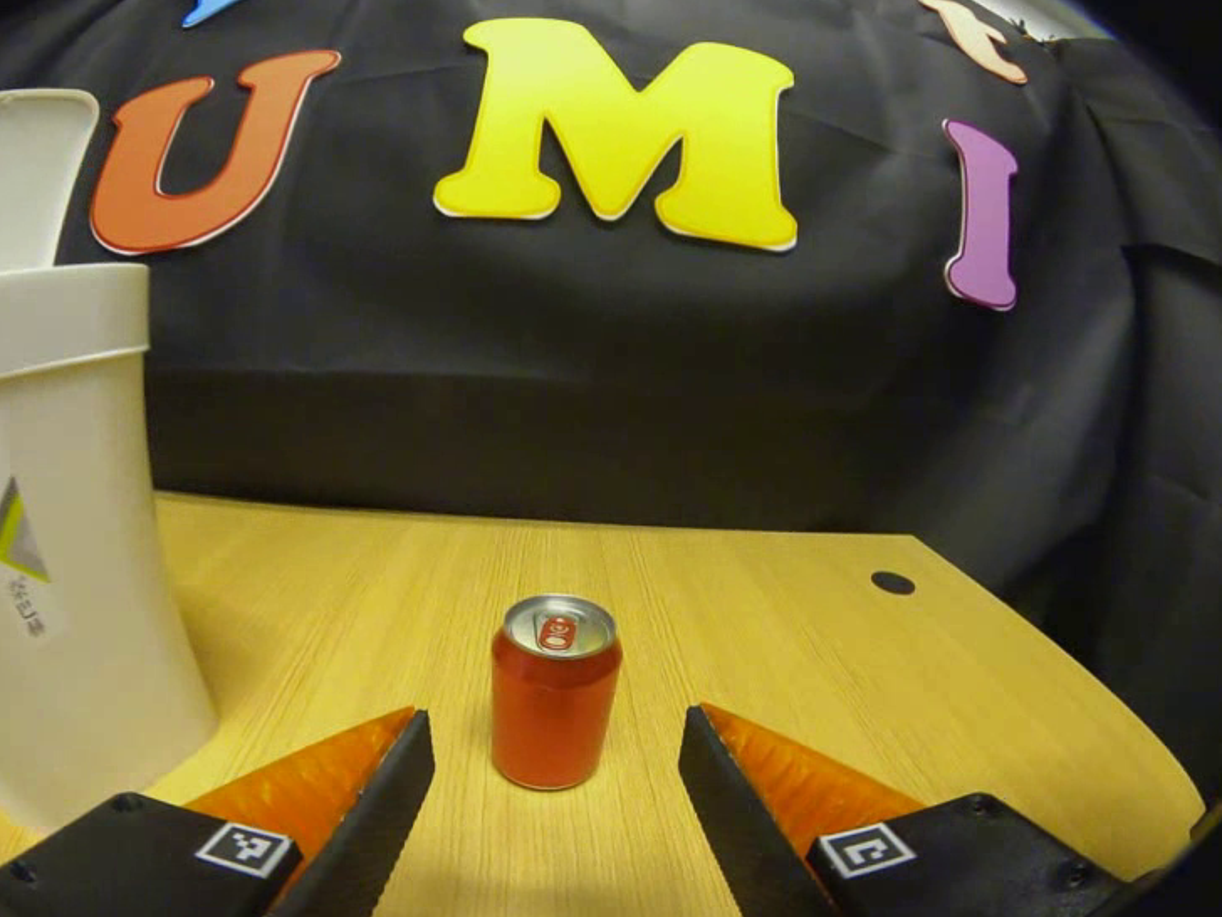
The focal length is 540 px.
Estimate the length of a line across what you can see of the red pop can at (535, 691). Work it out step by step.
Physical span ~ 5.2 cm
Edges: (492, 691), (613, 691)
Span in pixels = 613 - 492 = 121 px
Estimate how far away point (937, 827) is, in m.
0.063
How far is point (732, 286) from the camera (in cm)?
44.4
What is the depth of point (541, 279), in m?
0.444
